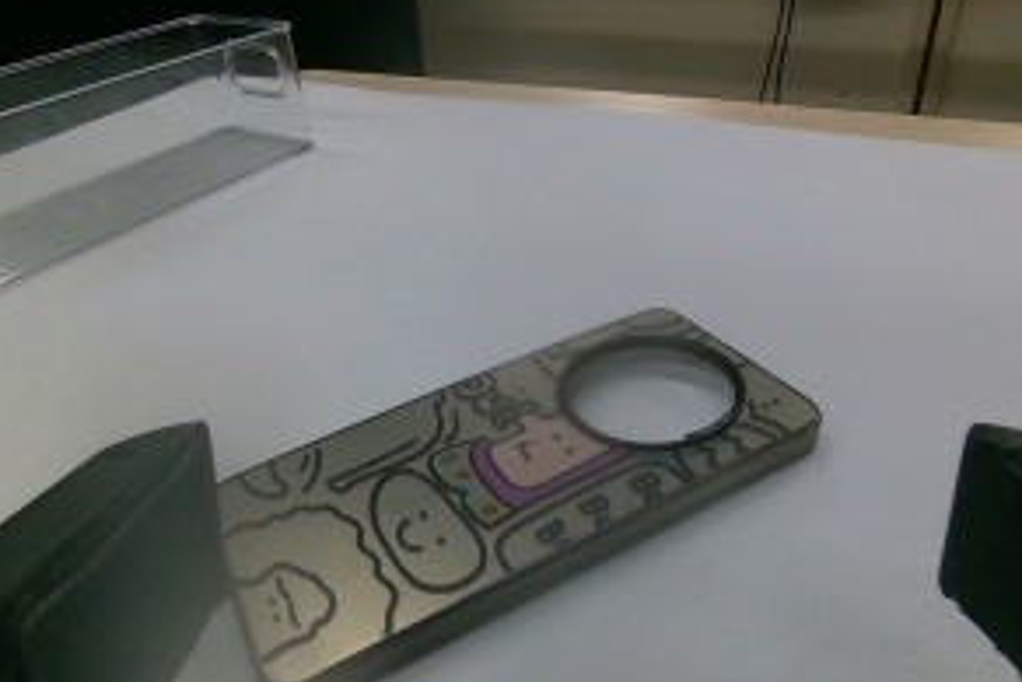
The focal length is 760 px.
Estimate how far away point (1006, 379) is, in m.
0.236
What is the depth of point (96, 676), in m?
0.065
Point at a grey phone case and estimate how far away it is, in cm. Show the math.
Pixel: (435, 512)
Opposite edges: (238, 605), (772, 376)
Size in pixels = sqrt((772 - 238)^2 + (605 - 376)^2) = 581 px
Actual size ≈ 16.6 cm
Depth = focal length * actual size / size in pixels = 760 * 16.6 / 581 = 21.7 cm
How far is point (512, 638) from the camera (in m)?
0.182
